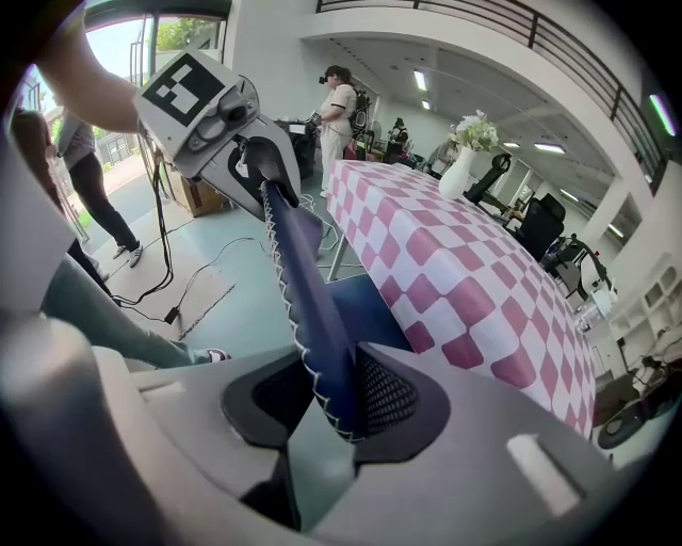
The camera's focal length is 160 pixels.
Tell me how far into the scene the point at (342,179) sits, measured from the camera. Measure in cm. Roughly 57.2 centimetres from the viewpoint.
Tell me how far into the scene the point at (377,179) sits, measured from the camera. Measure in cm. Roughly 48.6 centimetres from the viewpoint.
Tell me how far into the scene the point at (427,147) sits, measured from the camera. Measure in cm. Roughly 408.2 centimetres from the viewpoint.
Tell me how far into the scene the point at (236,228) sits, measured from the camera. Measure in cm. Roughly 130.9 centimetres from the viewpoint.
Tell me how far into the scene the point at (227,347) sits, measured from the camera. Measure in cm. Roughly 70.0 centimetres from the viewpoint.
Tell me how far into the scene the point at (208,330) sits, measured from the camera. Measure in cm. Roughly 72.7 centimetres from the viewpoint.
